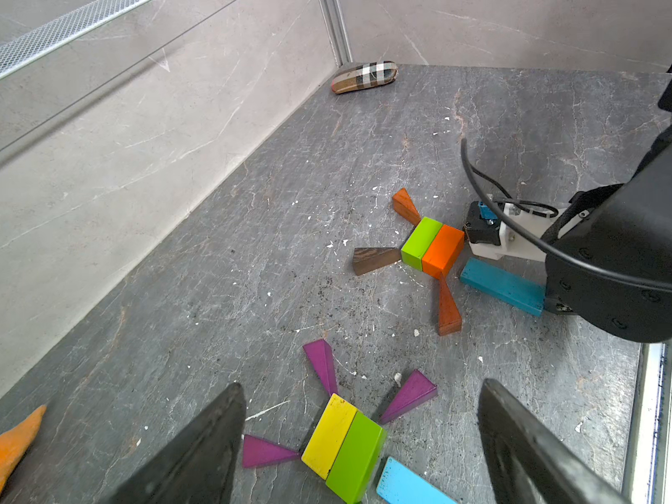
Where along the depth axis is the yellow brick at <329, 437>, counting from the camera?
275 mm

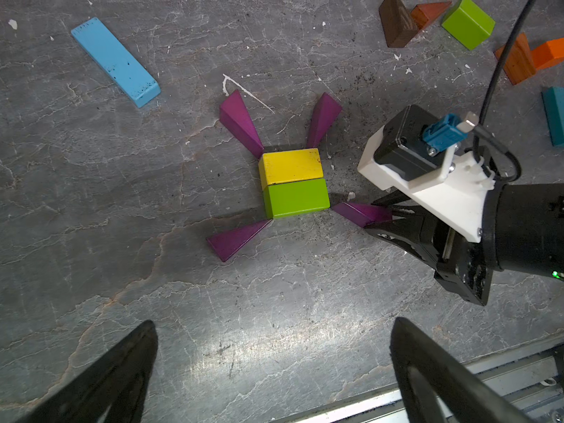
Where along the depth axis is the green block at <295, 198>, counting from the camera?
228 mm

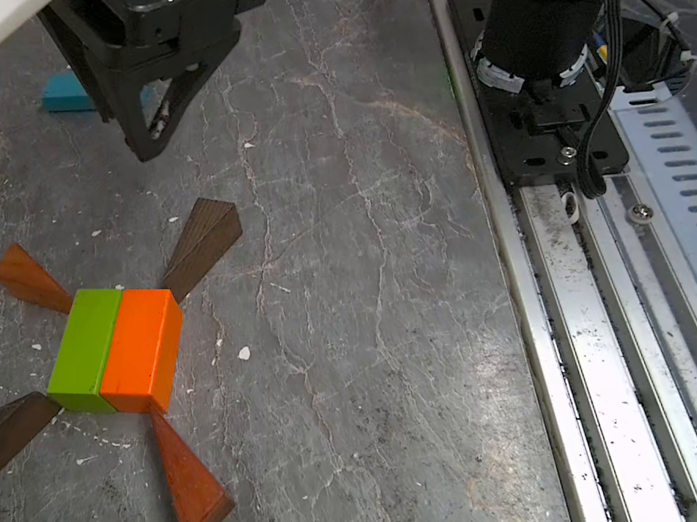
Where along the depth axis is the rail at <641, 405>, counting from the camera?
280 mm

